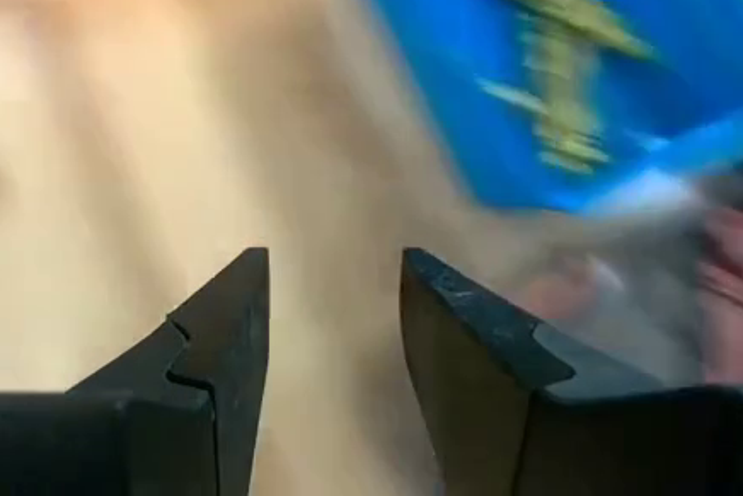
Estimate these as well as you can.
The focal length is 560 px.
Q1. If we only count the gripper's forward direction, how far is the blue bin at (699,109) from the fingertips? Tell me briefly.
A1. About 0.114 meters along the axis.

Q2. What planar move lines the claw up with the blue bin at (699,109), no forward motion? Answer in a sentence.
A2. That's 0.146 meters right and 0.008 meters up.

